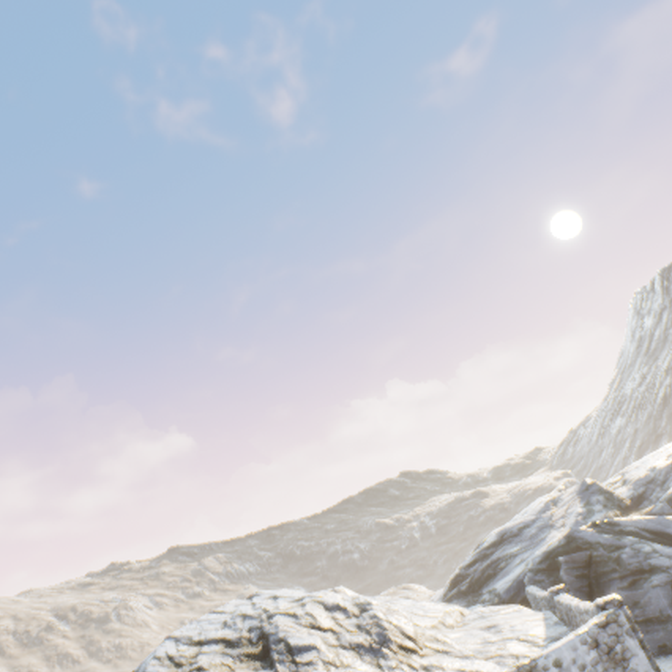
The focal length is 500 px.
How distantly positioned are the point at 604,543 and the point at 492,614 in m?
5.83

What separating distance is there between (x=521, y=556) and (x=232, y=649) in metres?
17.8

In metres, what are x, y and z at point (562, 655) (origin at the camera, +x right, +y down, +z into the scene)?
(5.15, 7.36, 12.35)

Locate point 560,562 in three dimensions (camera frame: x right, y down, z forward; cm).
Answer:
(987, 1005, 2364)

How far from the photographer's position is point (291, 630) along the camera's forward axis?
18.6m

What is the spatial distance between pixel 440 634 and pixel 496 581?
460 inches

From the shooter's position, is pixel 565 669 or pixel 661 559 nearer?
pixel 565 669

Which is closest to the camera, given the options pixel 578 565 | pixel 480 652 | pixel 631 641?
pixel 631 641

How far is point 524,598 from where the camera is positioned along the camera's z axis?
25629 millimetres

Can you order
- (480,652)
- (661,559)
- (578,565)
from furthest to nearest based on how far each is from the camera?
1. (578,565)
2. (661,559)
3. (480,652)

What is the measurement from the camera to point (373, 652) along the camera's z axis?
17.6 meters

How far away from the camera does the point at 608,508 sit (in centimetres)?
2956

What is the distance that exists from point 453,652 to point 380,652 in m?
2.54

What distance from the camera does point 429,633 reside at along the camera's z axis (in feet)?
65.2

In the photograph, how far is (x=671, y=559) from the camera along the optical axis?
21280 millimetres

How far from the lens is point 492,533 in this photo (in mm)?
34553

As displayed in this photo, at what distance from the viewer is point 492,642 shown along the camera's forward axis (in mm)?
18699

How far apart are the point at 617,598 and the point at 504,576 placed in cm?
1679

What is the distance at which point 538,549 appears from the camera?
28.2 meters

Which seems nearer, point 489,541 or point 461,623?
point 461,623

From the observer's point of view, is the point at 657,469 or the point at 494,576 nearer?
the point at 494,576

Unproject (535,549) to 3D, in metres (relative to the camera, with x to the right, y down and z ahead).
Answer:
(10.65, 11.55, 28.66)

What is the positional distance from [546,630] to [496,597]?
8.46 metres
